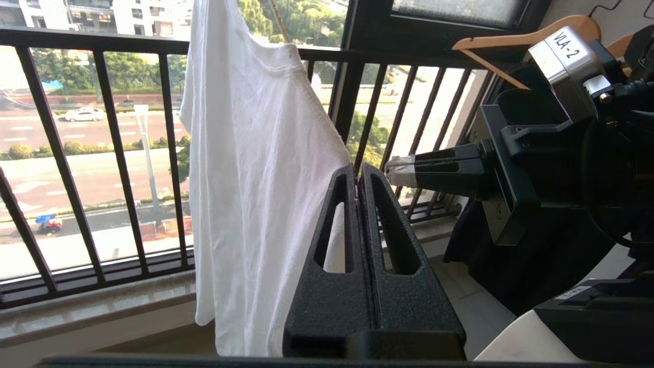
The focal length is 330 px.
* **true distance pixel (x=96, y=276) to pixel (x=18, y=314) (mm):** 188
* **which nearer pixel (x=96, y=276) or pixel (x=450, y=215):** pixel (x=96, y=276)
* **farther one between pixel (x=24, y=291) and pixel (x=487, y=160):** pixel (x=24, y=291)
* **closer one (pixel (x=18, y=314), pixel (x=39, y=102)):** pixel (x=39, y=102)
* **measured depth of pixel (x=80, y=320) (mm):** 893
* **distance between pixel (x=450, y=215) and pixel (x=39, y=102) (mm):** 1534
